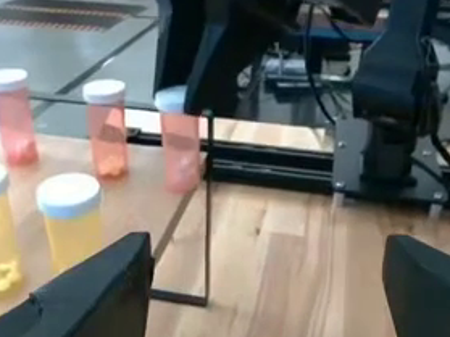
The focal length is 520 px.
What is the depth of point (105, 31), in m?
4.175
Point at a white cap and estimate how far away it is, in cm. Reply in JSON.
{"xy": [68, 191], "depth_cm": 22.2}
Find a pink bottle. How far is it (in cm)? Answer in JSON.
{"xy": [7, 81], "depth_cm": 34.2}
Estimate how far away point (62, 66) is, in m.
3.423
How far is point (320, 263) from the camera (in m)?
0.503
